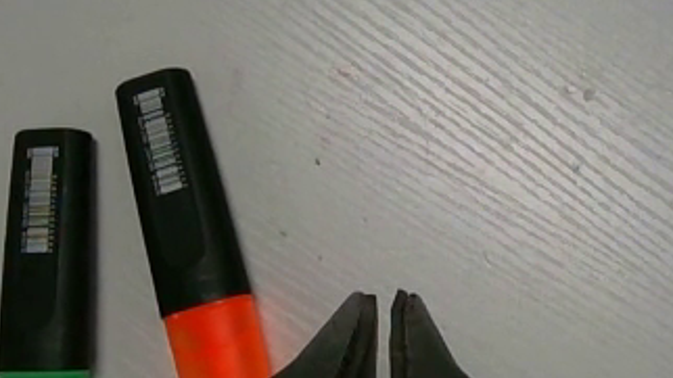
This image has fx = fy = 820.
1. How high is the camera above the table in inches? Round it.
10 inches
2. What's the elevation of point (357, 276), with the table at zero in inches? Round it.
0 inches
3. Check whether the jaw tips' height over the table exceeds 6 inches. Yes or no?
no
